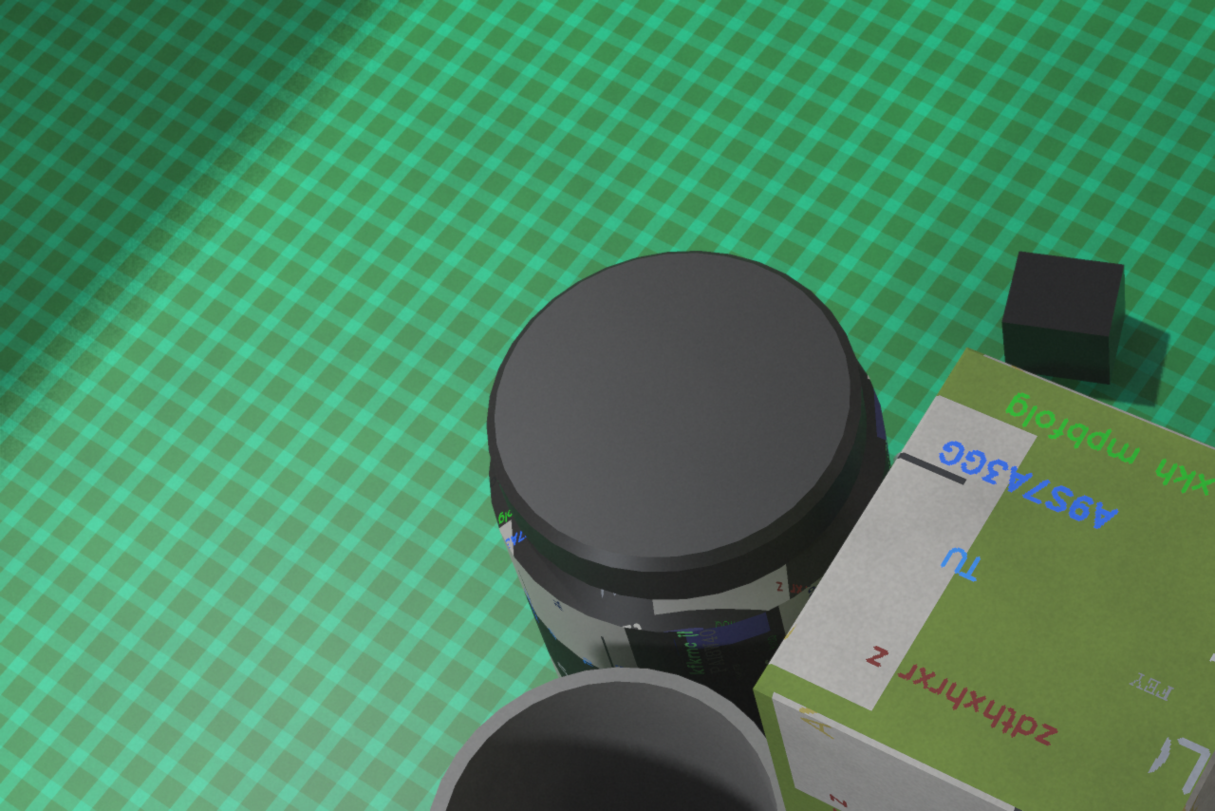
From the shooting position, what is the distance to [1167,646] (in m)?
0.437

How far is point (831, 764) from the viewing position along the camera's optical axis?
1.491ft

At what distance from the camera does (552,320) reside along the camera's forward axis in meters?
0.549

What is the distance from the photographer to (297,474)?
0.700 meters

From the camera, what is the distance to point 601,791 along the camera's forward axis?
565 mm

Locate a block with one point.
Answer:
(1064,316)

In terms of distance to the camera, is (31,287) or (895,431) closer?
(895,431)

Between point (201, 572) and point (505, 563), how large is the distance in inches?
3.04

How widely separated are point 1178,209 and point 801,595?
8.52 inches

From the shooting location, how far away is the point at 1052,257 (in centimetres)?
67.1

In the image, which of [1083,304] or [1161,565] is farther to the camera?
[1083,304]

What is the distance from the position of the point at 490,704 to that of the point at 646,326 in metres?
0.145

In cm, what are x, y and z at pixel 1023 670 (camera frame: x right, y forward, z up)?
(6.6, 43.9, -4.2)

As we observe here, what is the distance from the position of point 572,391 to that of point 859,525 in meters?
0.097

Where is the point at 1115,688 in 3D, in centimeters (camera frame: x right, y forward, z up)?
(8.0, 43.5, -4.4)

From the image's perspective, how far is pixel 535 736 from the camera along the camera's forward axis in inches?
21.11

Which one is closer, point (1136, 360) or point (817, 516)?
point (817, 516)

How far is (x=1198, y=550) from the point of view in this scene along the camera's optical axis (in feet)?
1.461
